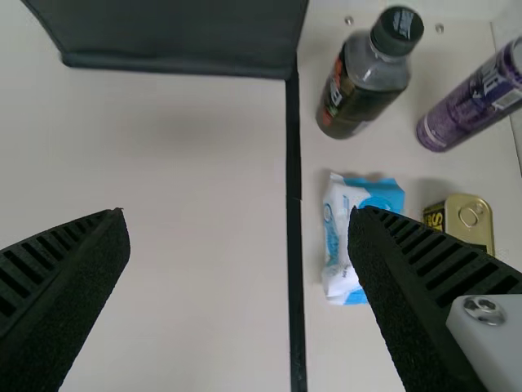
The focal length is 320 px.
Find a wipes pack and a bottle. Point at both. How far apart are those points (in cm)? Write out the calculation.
Wipes pack: at (347, 193), depth: about 35.3 cm
Bottle: at (370, 73), depth: about 29.5 cm
Offset in the image plane: about 11.1 cm
Depth offset = 35.3 - 29.5 = 5.8 cm
Straight-line distance = sqrt(offset in the image plane^2 + depth offset^2) = sqrt(11.1^2 + 5.8^2) = 12.5 cm
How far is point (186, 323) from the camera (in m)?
0.346
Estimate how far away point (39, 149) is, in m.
0.380
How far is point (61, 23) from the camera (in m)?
0.348
